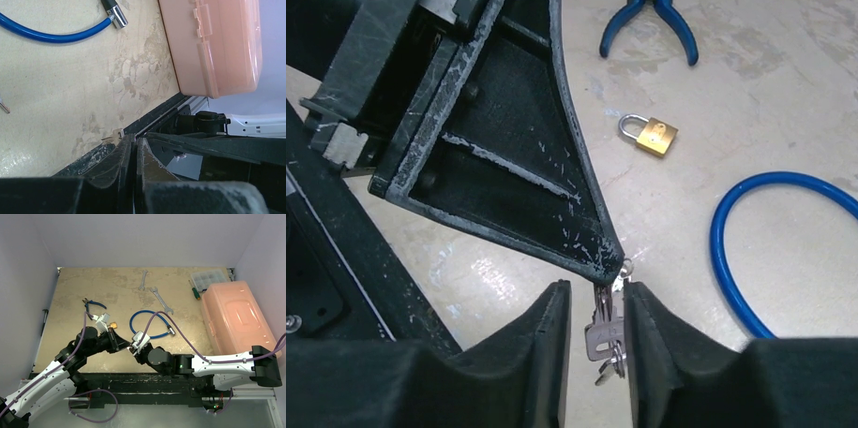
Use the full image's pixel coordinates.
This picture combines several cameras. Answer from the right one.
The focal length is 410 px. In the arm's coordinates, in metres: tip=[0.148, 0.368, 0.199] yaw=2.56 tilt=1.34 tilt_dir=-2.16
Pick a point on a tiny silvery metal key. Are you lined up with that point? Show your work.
Tiny silvery metal key: pixel (604, 337)
Where the gripper would land if lowered vertically: (598, 280)
Offset right in the picture ≈ 0.004 m
Offset up in the picture ≈ -0.015 m
Picture right, in the arm's axes = (cos(yaw), sin(yaw)) = (cos(2.56), sin(2.56)) = (-0.836, 0.549)
Picture up, in the arm's axes = (-sin(yaw), cos(yaw)) = (-0.549, -0.836)
Move = offset right × picture right + offset up × picture up = 0.004 × (-0.836, 0.549) + (-0.015) × (-0.549, -0.836) = (0.005, 0.015) m
Target = tip + move = (0.148, 0.368) + (0.005, 0.015) = (0.153, 0.383) m
Length of the move = √(0.005² + 0.015²) = 0.016 m
Lined up (within 0.02 m)? 0.016 < 0.02, so yes
